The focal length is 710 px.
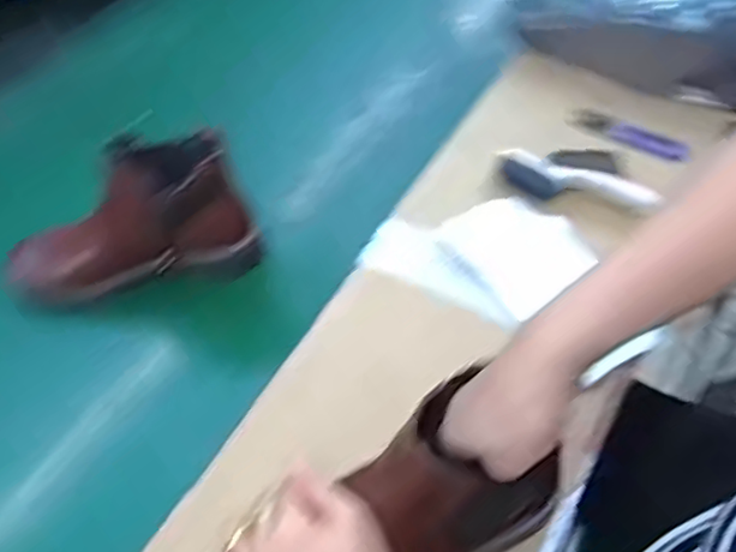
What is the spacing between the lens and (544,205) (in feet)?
2.27

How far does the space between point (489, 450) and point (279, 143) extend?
1195mm

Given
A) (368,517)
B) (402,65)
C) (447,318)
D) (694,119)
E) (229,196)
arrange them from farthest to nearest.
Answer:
(402,65), (694,119), (229,196), (447,318), (368,517)

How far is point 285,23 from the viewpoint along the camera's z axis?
1398 mm

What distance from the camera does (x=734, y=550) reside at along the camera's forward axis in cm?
29.0

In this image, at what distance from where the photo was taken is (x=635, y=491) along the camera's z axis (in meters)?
0.61

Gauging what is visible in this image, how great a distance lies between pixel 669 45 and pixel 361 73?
75.5 centimetres

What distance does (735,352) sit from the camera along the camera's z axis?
142.1 cm

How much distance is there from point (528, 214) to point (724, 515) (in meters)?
0.41

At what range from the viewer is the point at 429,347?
585mm

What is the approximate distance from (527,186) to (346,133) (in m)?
0.80

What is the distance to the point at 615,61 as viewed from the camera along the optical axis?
0.79 meters

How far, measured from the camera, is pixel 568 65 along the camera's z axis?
827 mm

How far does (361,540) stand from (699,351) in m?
1.22

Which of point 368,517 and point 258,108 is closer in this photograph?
point 368,517

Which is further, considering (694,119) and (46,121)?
(46,121)

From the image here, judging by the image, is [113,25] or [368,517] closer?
[368,517]

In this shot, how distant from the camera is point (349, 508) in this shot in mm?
440

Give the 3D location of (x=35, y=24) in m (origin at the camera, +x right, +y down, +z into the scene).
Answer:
(-0.627, -0.474, 1.342)

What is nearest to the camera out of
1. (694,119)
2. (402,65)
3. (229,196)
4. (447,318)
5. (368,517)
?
(368,517)

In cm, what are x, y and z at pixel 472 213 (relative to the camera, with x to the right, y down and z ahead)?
(10.1, -6.1, 68.8)

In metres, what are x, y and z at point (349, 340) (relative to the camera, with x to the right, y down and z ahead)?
(-0.015, 0.054, 0.593)

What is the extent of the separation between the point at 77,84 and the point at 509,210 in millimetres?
1062
